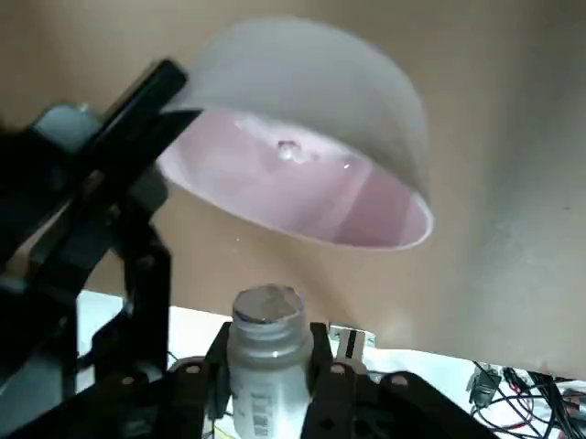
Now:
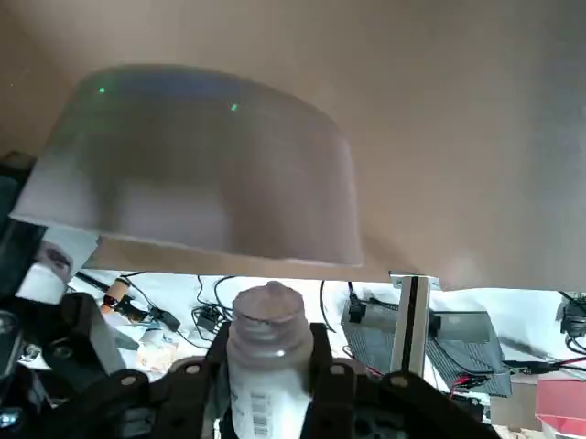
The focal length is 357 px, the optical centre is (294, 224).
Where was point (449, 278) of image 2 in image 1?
[384, 335]
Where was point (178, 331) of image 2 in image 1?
hidden
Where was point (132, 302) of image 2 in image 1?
hidden
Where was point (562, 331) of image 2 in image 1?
[470, 401]
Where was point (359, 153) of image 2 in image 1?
hidden
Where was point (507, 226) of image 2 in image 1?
[444, 292]
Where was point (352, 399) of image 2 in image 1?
on the gripper
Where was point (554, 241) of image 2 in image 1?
[478, 312]
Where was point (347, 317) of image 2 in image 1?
hidden
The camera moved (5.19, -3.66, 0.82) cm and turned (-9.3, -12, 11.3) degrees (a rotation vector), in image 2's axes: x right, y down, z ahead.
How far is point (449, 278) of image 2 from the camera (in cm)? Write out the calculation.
In image 1: (384, 335)
Lens distortion: small
Corrected for the turn = (384, 335) rotated by (9.3, 12, -11.3) degrees = (480, 253)
Disparity in x = 480 - 449 = 31 px
Pixels from centre = 480 - 294 = 186 px
Depth = (focal length * move right - pixels from centre * move ahead) / disparity = (357 * 5.19 - 186 * 0.82) / 31 = (1852.83 - 152.52) / 31 = 1700.31 / 31 = 54.8 cm
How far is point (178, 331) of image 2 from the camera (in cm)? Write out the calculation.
In image 1: hidden, so can't triangulate
Depth by eye ≈ 116.7 cm
